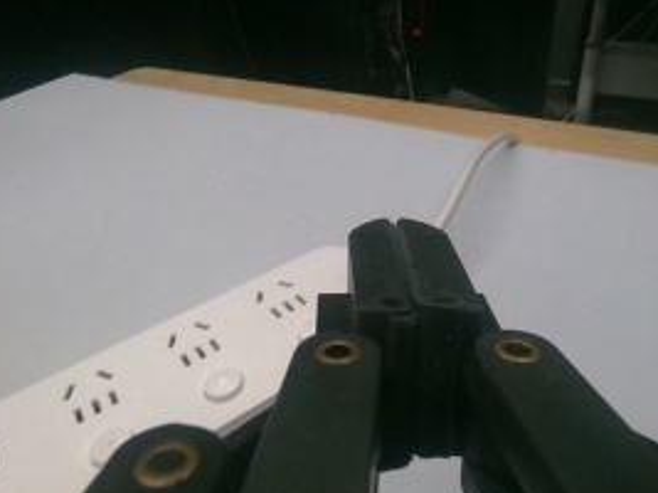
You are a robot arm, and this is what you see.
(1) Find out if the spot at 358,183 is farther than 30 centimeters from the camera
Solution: Yes
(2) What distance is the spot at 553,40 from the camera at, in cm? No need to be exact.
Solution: About 180 centimeters
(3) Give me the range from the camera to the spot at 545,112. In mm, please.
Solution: About 1887 millimeters
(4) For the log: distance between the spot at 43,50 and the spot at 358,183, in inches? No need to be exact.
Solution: About 36 inches
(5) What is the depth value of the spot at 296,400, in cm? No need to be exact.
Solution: About 6 centimeters
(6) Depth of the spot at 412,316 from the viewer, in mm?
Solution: About 77 millimeters
